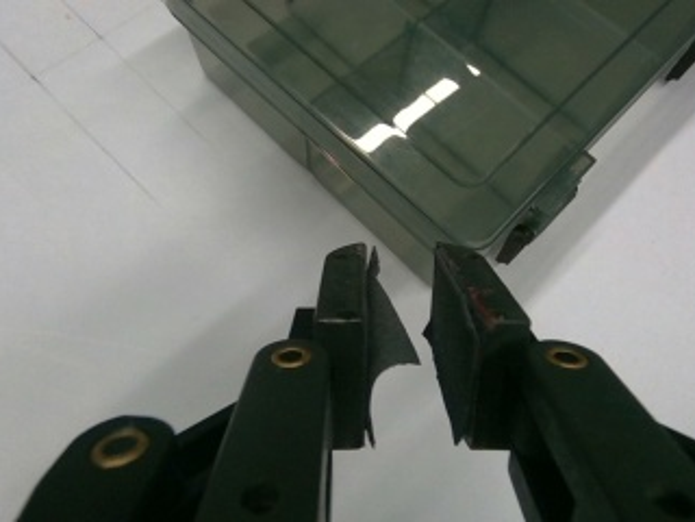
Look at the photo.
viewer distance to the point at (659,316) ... 290 millimeters
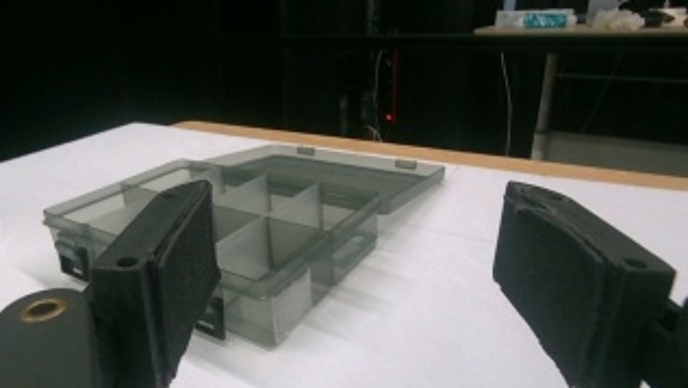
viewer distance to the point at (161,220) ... 81 millimeters
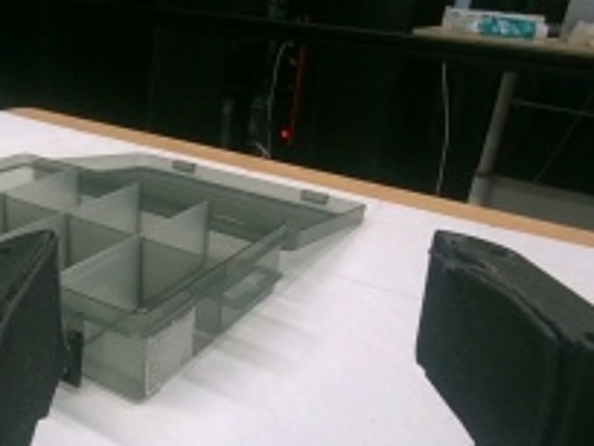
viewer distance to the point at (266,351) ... 293 millimeters
